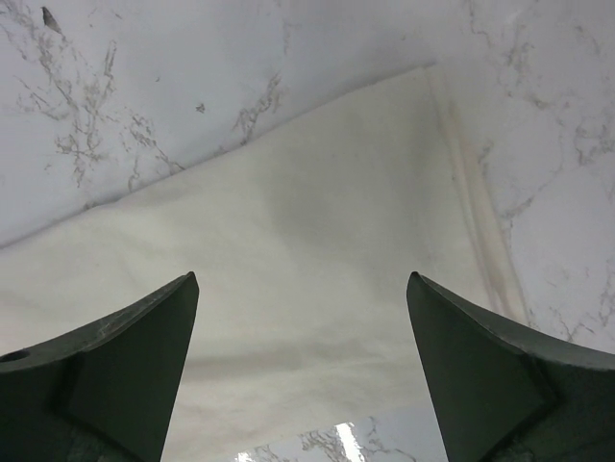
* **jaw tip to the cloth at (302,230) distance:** 64mm
